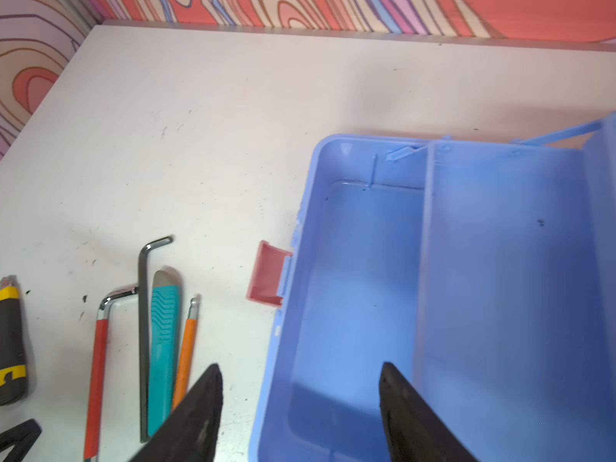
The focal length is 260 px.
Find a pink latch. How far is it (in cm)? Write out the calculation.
Location: (266, 275)
Endpoints: (262, 303), (276, 248)
Size in pixels = sqrt((276 - 262)^2 + (303 - 248)^2) = 57 px
Actual size: about 4.6 cm
Distance = focal length * actual size / size in pixels = 260 * 4.6 / 57 = 21.0 cm
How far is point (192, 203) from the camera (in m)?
0.346
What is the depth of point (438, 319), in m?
0.178
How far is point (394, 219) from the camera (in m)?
0.281
